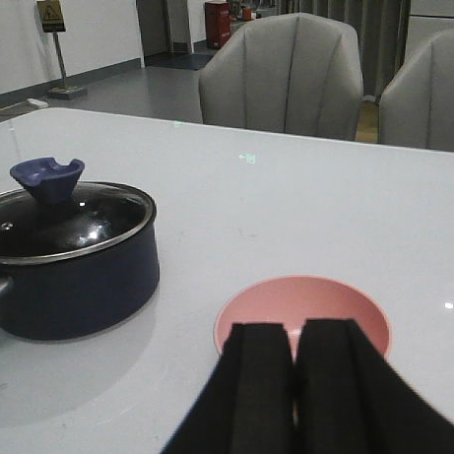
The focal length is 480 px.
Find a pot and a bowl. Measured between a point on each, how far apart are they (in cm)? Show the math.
Pot: at (65, 261), depth: about 39.9 cm
Bowl: at (287, 300), depth: about 43.0 cm
Difference across the image: about 18.5 cm
Depth difference = 43.0 - 39.9 = 3.1 cm
Distance = sqrt(difference across the image^2 + depth difference^2) = sqrt(18.5^2 + 3.1^2) = 18.8 cm
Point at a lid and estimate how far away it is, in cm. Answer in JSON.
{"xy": [17, 228], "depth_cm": 42.8}
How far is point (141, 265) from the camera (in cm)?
45.9
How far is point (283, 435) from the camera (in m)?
0.077
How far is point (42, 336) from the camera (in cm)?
43.5
